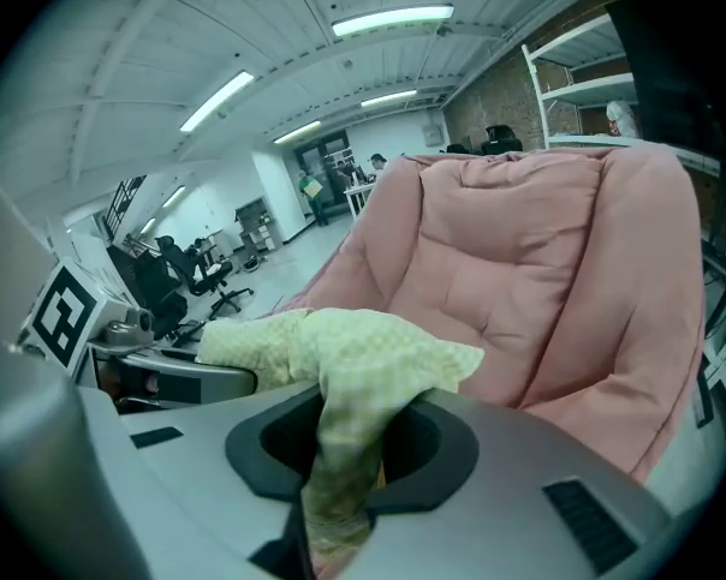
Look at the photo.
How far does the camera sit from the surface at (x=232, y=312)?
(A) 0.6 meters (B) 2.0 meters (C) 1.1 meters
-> (B) 2.0 meters
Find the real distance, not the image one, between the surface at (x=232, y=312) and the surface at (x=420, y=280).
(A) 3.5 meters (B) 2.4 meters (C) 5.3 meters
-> (B) 2.4 meters
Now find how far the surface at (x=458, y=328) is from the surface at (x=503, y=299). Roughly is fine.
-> 0.1 meters.
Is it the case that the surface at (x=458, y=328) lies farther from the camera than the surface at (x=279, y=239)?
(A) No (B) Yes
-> (A) No
